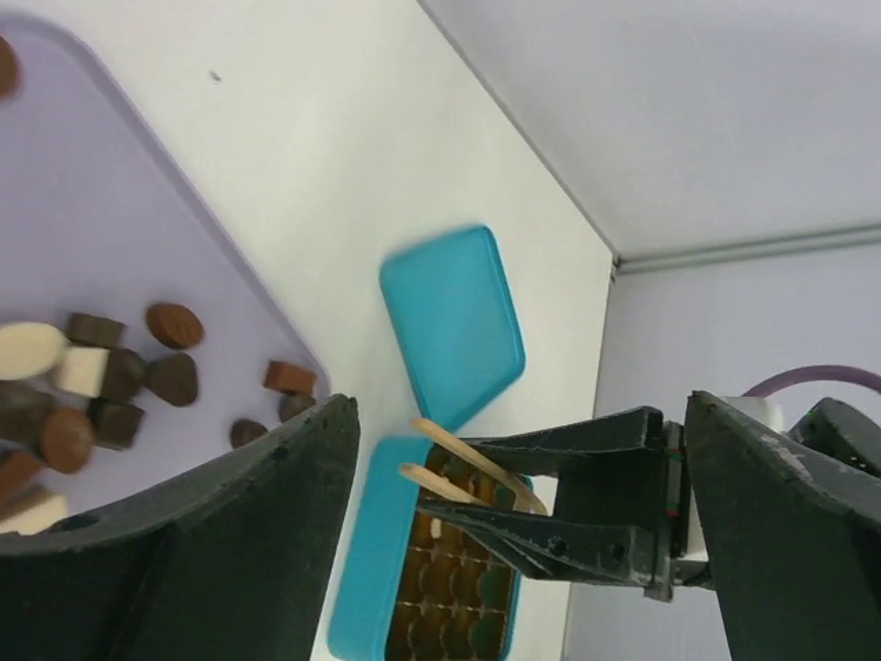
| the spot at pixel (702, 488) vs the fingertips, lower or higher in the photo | lower |
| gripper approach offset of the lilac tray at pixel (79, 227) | 18.2cm |
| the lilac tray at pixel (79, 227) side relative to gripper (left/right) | left |
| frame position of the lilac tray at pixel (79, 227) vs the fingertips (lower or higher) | higher |
